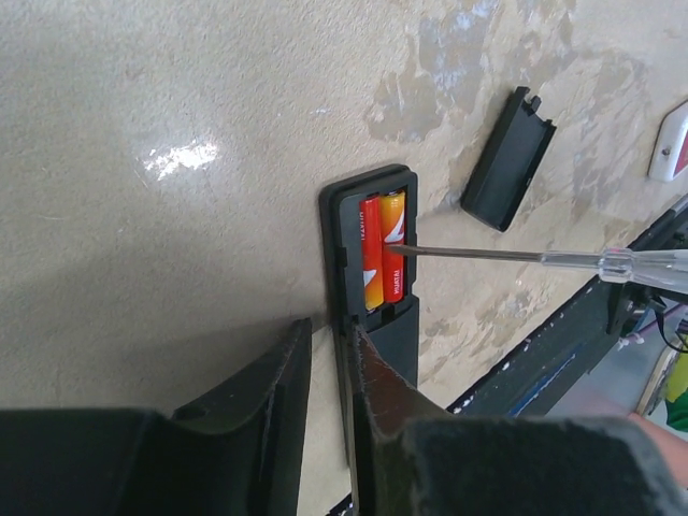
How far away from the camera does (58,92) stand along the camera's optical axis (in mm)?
83

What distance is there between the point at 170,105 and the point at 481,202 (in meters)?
0.134

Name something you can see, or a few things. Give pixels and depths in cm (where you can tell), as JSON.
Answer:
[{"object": "black cover plate", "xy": [509, 159], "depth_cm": 18.8}, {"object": "screwdriver", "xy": [505, 255]}, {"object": "batteries", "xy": [383, 249], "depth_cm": 14.7}, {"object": "counter", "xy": [161, 247], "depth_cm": 10.8}]

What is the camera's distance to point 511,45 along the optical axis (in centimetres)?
16.7

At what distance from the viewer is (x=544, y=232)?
0.251 m

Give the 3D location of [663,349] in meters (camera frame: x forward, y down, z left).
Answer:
(0.671, 0.143, -0.507)

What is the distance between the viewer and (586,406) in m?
0.466

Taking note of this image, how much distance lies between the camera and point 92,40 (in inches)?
3.29

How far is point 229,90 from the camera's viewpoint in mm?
104

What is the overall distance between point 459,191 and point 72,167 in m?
0.141

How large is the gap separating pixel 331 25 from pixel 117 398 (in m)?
0.119

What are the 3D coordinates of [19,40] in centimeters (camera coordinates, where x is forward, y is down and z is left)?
(7.7, -4.1, 6.1)

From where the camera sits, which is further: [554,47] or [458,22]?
[554,47]

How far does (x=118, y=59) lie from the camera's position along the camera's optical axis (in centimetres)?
8.7

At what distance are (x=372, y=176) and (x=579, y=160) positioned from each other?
0.169m

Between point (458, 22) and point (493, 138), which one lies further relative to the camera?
point (493, 138)

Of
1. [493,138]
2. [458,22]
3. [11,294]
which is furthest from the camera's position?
[493,138]

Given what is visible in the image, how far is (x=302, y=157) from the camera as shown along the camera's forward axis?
0.409 ft
